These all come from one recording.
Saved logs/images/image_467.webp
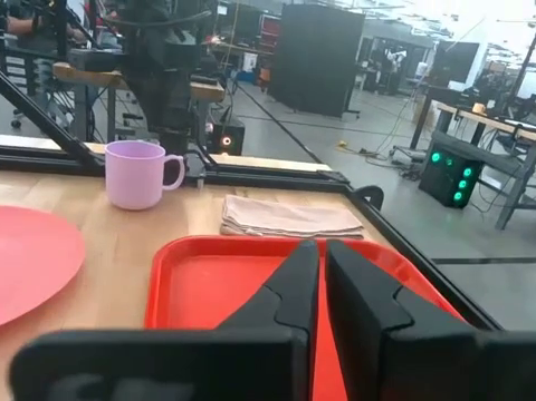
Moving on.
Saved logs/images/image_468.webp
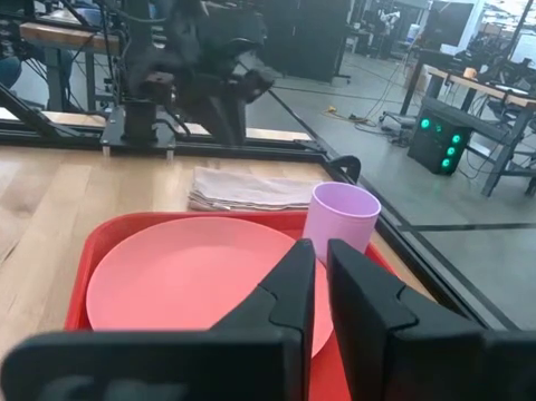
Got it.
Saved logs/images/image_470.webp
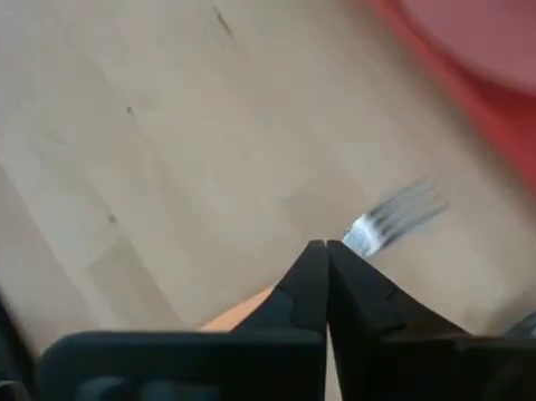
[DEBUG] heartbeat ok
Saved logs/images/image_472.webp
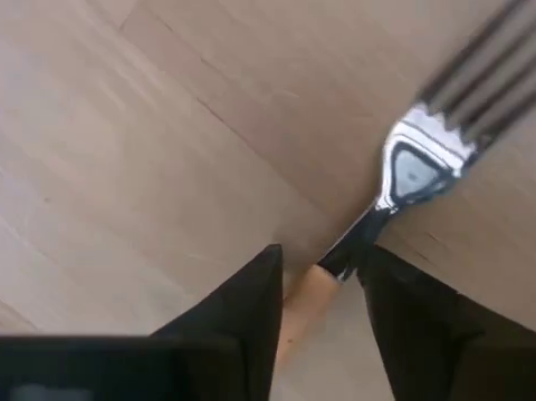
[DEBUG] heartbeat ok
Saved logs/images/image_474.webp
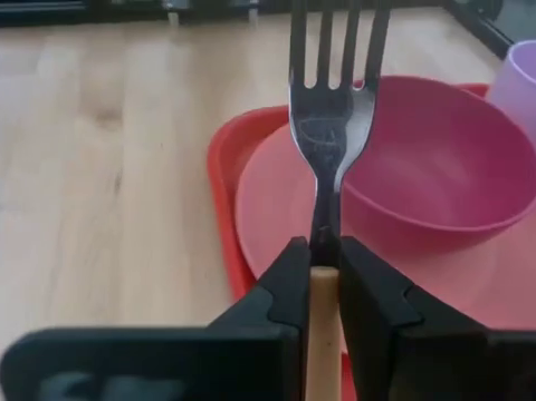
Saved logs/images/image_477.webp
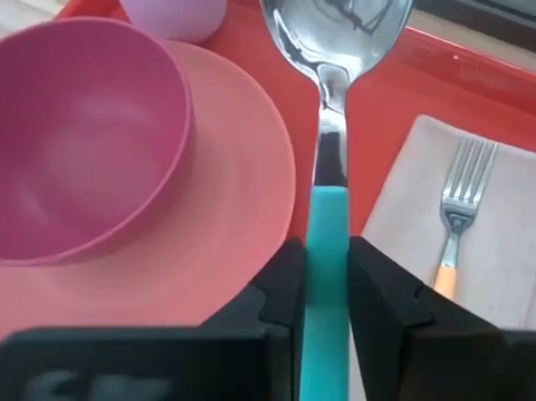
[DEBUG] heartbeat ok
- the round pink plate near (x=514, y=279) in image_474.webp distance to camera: 0.8 feet
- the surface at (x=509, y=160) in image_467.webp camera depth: 10.0 feet
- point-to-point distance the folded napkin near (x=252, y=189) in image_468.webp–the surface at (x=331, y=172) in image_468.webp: 0.6 feet
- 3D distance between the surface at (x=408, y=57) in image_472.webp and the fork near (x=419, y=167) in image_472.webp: 0.1 feet
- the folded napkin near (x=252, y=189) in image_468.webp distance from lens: 2.0 feet
